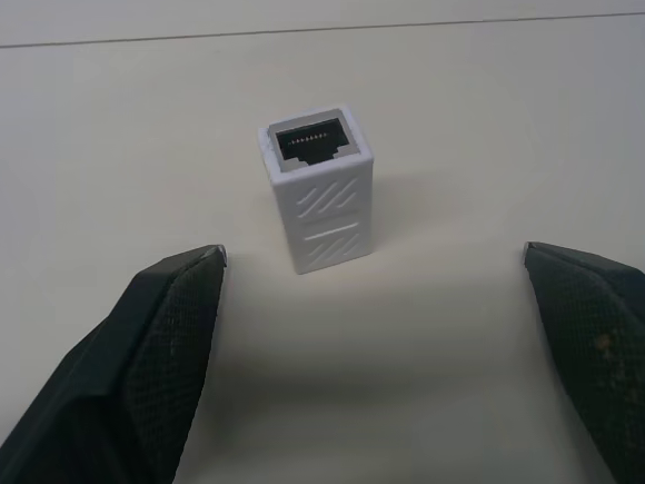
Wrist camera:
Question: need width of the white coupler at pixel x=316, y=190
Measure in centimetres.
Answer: 2.0 cm

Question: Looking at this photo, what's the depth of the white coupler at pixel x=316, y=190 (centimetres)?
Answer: 8.8 cm

